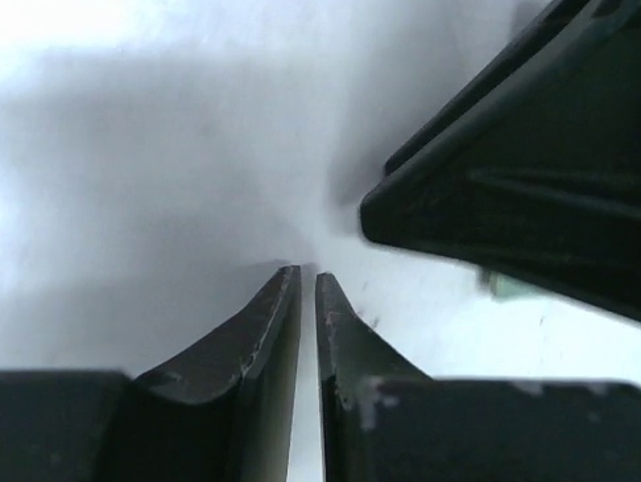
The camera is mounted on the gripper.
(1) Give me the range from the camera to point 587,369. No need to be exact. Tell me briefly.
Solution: The z-distance from the camera to point 587,369 is 24 cm.
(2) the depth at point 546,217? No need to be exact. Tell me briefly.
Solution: Looking through the camera, point 546,217 is about 12 cm away.
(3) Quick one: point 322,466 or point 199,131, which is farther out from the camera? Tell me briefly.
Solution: Ranking point 199,131 and point 322,466 by depth, the farther comes out as point 322,466.
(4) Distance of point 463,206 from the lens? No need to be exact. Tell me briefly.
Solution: Point 463,206 is at a depth of 12 cm.
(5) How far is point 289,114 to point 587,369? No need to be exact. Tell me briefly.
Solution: Point 289,114 and point 587,369 sit about 19 cm from each other.
